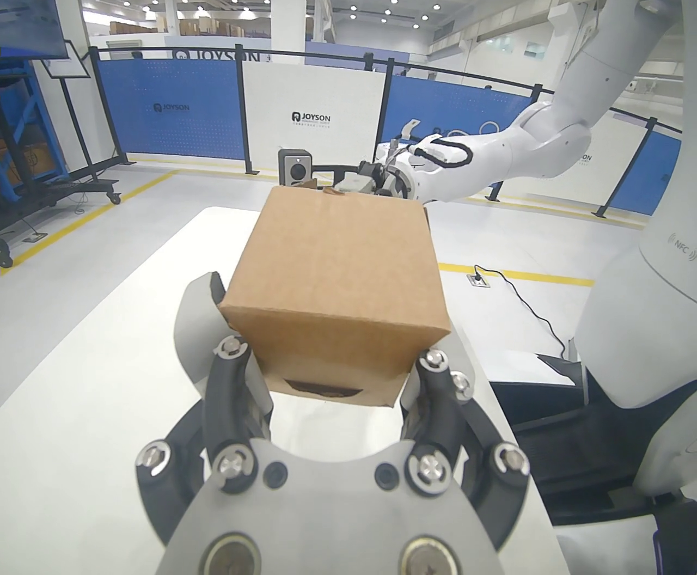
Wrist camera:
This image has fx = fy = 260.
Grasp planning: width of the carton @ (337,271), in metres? Roughly 0.073 metres
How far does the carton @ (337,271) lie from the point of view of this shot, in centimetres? Roughly 9.1 centimetres
